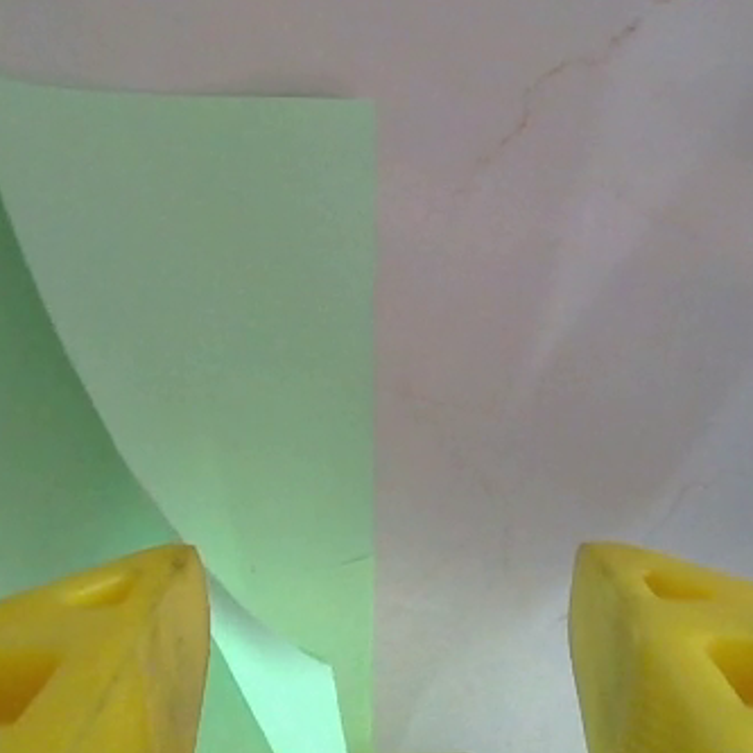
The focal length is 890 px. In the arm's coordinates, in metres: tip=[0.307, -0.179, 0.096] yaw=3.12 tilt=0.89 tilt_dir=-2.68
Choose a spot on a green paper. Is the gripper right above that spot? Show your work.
Green paper: at (19, 491)
Going straight down, the gripper lands at: (35, 445)
Error right in the picture ~ -0.004 m
Error up in the picture ~ -0.007 m
Picture right, in the arm's axes = (cos(yaw), sin(yaw)) = (cos(3.12), sin(3.12)) = (-1.000, 0.022)
Picture up, in the arm's axes = (-sin(yaw), cos(yaw)) = (-0.022, -1.000)
Move = error right * picture right + error up * picture up = -0.004 * (-1.000, 0.022) + (-0.007) * (-0.022, -1.000) = (0.004, 0.007) m
Target = tip + move = (0.307, -0.179) + (0.004, 0.007) = (0.311, -0.172) m
Distance to move = sqrt(0.004**2 + 0.007**2) = 0.008 m
Lined up (within 0.02 m)? 0.008 < 0.02, so yes
